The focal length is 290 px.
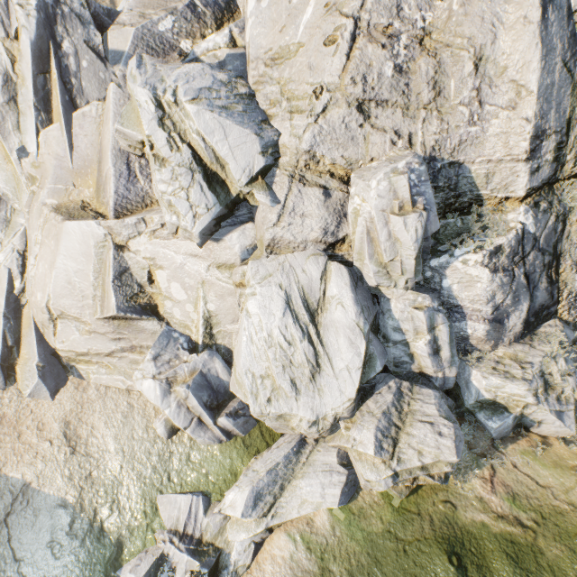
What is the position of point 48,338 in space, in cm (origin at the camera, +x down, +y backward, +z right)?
(227, -1309, -1090)

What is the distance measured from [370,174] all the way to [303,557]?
12.2m

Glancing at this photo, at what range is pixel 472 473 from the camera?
9.58 m

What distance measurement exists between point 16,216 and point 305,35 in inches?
578

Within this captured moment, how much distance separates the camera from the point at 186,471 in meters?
11.4

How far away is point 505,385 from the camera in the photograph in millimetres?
9484

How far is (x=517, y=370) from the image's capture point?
9562 millimetres

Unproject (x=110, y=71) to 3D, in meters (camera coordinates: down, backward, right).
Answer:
(-8.13, -10.81, -6.67)

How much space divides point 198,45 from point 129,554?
18.6m

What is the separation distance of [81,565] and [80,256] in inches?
448

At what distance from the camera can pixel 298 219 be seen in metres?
10.1

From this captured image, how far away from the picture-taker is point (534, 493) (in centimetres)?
888

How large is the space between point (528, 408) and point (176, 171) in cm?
1415

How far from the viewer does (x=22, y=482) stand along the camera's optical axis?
11492 mm

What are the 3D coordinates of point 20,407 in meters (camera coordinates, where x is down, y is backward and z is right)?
(5.22, -12.60, -11.72)

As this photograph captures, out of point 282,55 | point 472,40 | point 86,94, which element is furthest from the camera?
point 86,94

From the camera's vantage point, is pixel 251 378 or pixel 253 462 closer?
pixel 251 378

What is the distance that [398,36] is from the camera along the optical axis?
8.70 meters

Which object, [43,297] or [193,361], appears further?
[43,297]

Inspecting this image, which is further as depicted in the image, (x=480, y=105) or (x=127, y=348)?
(x=127, y=348)

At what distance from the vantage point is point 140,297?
467 inches

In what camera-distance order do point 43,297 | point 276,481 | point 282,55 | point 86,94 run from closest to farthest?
point 282,55 < point 276,481 < point 86,94 < point 43,297

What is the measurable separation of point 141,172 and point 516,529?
1725 cm
